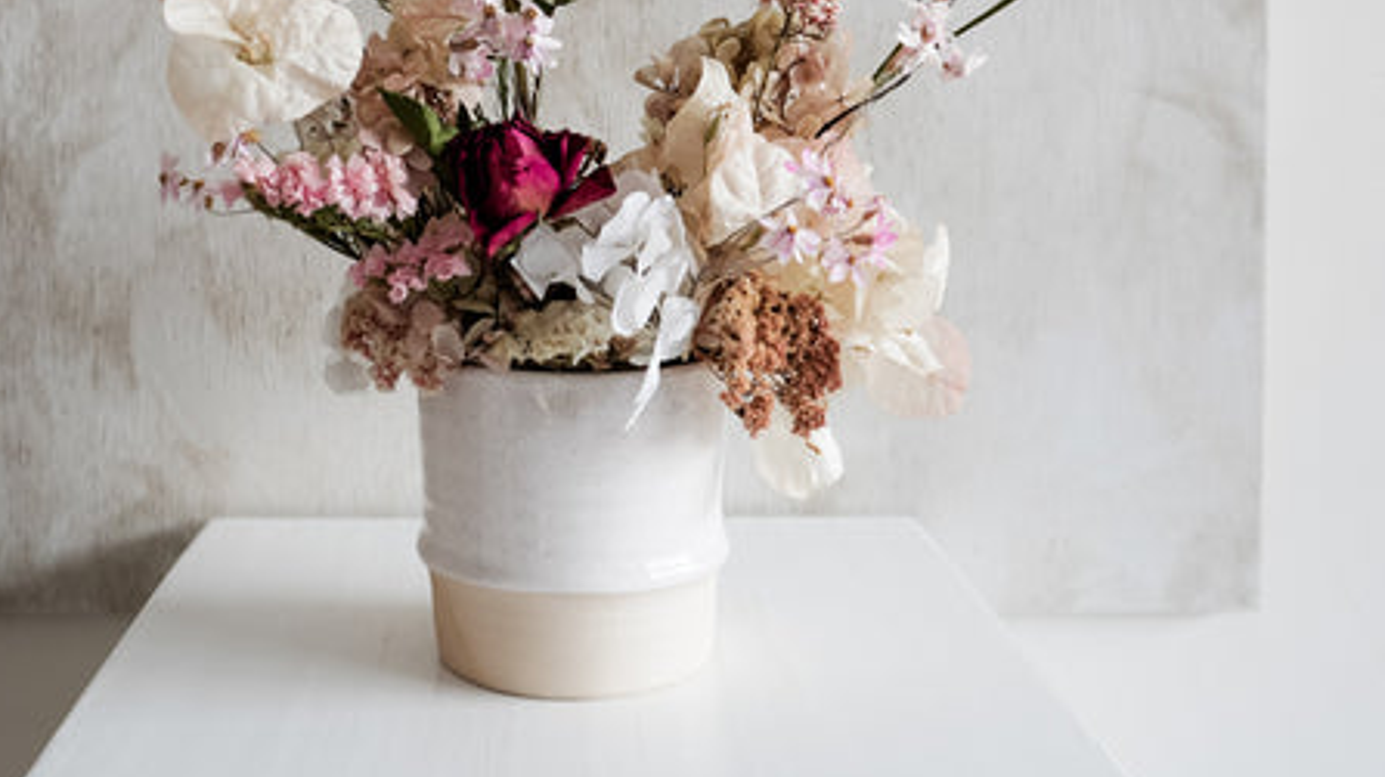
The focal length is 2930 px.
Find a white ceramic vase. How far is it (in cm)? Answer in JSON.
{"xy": [574, 527], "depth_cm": 108.8}
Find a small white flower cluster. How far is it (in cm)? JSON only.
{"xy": [624, 270], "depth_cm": 105.5}
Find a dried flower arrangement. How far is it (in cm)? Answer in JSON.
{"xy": [469, 44], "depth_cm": 104.7}
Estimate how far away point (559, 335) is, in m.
1.068
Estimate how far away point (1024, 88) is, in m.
1.354
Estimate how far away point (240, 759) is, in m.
1.064
